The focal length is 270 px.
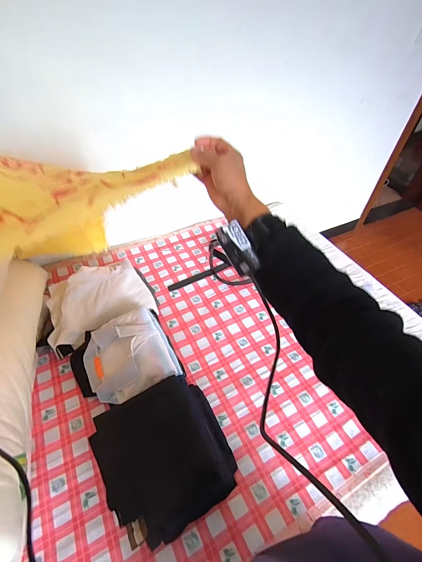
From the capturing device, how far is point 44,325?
3.140 ft

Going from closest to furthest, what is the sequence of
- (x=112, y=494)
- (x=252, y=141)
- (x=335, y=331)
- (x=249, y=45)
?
(x=335, y=331)
(x=112, y=494)
(x=249, y=45)
(x=252, y=141)

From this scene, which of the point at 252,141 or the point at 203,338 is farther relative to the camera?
the point at 252,141

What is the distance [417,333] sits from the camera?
40.16 inches

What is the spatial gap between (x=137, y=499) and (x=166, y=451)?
0.340 feet

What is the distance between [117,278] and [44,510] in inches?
27.10

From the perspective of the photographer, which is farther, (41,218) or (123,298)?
(123,298)

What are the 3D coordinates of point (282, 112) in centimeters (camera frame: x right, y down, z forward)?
(55.1, -130.1, 209.7)

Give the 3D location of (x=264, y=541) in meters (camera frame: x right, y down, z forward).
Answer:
(0.123, 0.603, 0.630)

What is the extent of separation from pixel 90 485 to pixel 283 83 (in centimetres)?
248.8

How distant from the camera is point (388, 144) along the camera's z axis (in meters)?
1.869

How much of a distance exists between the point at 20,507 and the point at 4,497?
41mm

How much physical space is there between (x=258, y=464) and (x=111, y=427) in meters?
0.410

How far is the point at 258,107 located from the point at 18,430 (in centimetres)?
236.9

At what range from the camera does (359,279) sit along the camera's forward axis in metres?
1.214

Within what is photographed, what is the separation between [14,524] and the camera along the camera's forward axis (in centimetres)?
47.8

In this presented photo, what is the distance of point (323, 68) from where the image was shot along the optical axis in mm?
1802

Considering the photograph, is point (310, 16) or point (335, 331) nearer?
point (335, 331)

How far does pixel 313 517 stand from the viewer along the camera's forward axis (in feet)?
2.189

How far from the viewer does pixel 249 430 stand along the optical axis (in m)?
0.808

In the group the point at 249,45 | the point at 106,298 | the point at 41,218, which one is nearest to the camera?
the point at 41,218

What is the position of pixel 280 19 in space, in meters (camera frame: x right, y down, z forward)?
(0.431, -1.626, 1.695)

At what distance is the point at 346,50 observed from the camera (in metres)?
1.651
